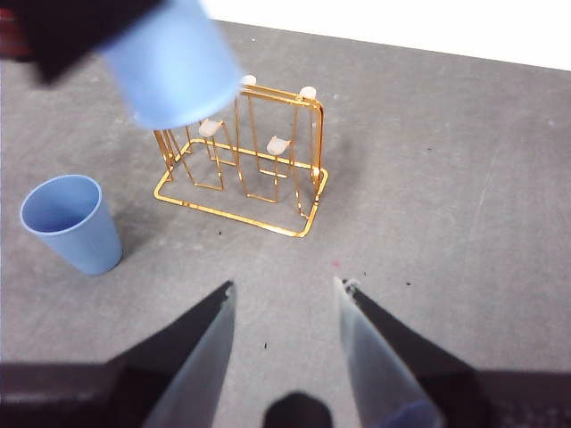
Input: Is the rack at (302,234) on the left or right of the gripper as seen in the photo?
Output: right
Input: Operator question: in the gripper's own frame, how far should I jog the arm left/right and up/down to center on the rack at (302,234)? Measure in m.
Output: 0.015 m to the right, 0.144 m down
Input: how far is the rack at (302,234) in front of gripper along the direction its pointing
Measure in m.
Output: about 0.366 m
